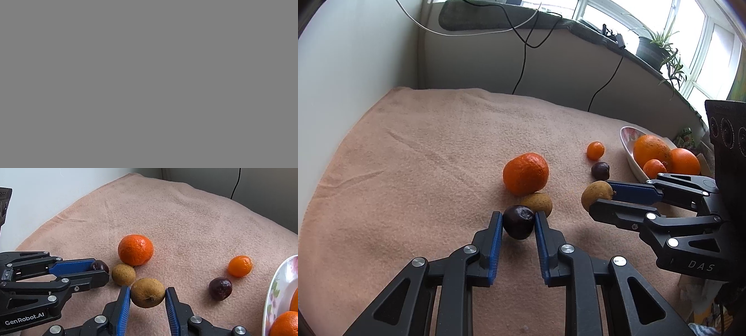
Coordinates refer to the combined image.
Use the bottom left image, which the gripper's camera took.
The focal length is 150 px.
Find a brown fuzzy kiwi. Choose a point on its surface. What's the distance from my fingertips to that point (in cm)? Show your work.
Where the fingertips would meet: pixel (147, 294), depth ~ 12.9 cm
Brown fuzzy kiwi: pixel (148, 292), depth ~ 11.5 cm
Forward = object depth - fingertip depth = 11.5 - 12.9 = -1.4 cm
Right of the fingertips ~ 0.1 cm
Down from the fingertips ~ -0.6 cm
Straight-line distance = sqrt(forward**2 + right**2 + down**2) = sqrt((-1.4)**2 + 0.1**2 + (-0.6)**2) = 1.5 cm
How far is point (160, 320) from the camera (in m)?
0.131
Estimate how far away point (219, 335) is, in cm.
6.5
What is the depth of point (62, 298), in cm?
9.9
